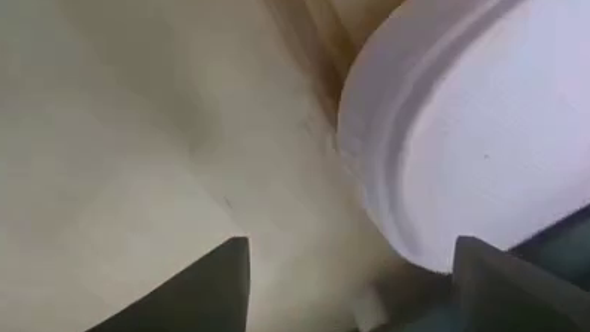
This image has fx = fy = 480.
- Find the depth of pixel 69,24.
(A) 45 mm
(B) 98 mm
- B
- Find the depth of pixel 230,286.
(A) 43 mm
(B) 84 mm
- B
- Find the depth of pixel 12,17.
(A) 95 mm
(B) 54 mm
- A
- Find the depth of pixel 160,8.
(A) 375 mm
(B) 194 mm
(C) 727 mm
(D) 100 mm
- D
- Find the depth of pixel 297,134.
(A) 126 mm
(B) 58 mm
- A
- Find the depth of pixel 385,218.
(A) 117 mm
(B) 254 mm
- A
